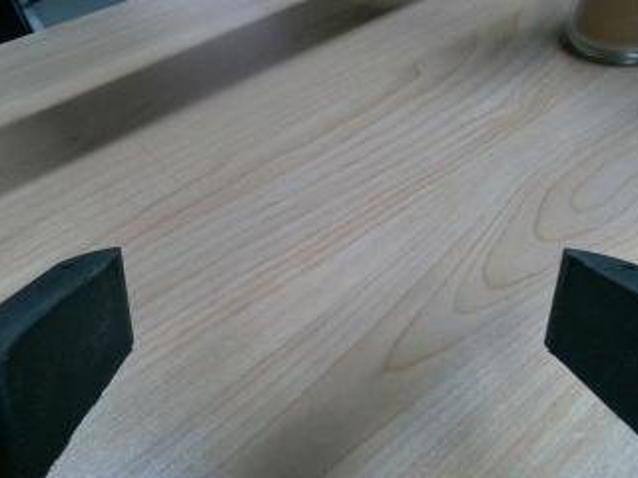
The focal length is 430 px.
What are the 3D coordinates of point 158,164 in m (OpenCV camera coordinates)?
(-0.115, -0.054, 0.304)

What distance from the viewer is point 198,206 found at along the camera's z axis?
27.0cm

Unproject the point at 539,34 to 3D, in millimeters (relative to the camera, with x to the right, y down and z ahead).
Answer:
(188, -175, 380)

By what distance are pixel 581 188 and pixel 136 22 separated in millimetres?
505

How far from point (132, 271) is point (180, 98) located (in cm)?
19.3

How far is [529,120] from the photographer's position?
299 mm

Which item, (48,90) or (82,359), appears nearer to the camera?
(82,359)

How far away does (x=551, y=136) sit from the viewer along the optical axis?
11.22 inches

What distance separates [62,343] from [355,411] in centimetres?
13.3

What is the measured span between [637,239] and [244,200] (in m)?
0.21

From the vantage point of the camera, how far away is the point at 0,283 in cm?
23.8

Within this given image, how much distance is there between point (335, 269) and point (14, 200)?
9.32 inches

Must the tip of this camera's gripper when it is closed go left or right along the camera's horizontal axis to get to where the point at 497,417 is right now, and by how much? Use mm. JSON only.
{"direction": "right", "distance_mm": 67}

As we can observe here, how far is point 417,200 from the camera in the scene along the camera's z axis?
25.7cm

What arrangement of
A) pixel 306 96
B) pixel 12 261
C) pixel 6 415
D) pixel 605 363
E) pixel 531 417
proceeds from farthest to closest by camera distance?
1. pixel 306 96
2. pixel 12 261
3. pixel 531 417
4. pixel 605 363
5. pixel 6 415

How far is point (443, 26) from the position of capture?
1.347 ft

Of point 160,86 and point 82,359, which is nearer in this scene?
point 82,359

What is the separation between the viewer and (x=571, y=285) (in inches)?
3.50

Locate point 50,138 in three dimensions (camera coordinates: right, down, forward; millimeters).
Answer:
(-223, -84, 345)

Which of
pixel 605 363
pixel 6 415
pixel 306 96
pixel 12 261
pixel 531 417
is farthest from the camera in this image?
pixel 306 96

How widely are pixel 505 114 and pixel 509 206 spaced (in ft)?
0.30

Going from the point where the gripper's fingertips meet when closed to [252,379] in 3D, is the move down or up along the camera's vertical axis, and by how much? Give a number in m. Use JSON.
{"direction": "down", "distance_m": 0.054}

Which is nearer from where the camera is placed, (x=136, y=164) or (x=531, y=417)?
(x=531, y=417)

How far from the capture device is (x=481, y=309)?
8.06 inches

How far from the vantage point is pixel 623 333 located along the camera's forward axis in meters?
0.08

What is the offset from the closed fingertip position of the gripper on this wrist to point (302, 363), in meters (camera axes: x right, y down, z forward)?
(-0.010, 0.048, 0.079)

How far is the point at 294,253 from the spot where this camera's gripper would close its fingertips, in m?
0.12
